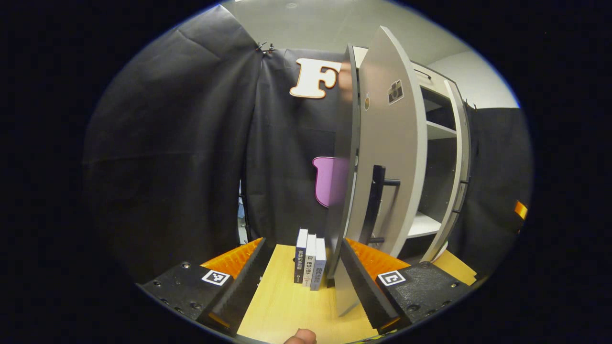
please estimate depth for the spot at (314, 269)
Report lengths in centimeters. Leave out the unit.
42.8
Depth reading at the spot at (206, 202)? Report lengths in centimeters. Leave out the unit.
40.9
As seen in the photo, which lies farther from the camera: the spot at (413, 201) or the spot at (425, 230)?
spot at (425, 230)
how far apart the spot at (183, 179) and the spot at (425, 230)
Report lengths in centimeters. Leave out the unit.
85.0
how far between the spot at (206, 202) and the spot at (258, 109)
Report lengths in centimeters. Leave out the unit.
52.4
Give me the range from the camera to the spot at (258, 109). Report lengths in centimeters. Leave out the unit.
64.8
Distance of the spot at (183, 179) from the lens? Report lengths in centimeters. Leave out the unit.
31.2
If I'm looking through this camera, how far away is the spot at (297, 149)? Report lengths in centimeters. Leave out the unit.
72.1
